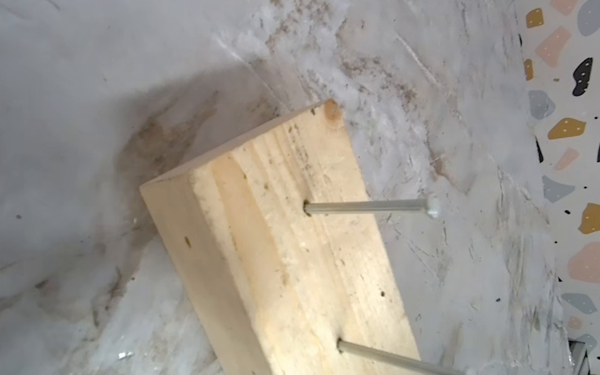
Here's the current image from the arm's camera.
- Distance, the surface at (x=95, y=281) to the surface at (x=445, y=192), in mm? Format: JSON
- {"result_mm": 262}
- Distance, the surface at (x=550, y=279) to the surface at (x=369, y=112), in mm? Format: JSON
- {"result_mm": 391}
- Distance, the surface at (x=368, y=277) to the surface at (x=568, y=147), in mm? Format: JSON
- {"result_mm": 506}
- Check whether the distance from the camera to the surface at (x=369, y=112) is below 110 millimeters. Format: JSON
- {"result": false}
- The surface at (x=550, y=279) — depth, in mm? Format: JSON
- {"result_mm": 487}
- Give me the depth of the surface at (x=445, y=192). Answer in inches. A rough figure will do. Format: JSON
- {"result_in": 12}
